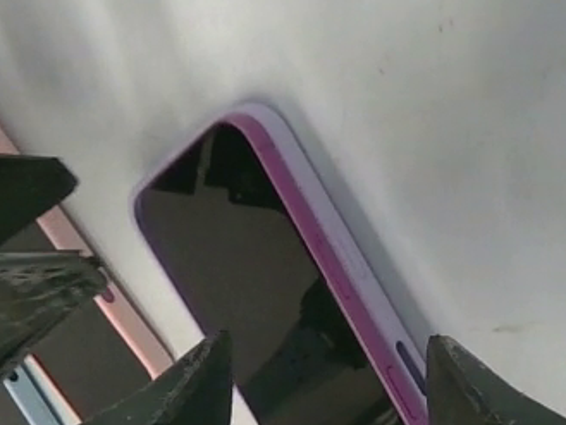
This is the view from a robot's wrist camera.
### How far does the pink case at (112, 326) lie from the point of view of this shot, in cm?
27.4cm

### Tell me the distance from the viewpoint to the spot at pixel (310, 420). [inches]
8.7in

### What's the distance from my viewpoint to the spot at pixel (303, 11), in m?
0.194m

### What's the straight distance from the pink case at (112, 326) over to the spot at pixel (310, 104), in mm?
131mm

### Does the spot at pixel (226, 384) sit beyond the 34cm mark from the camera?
no

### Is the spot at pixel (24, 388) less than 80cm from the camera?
yes

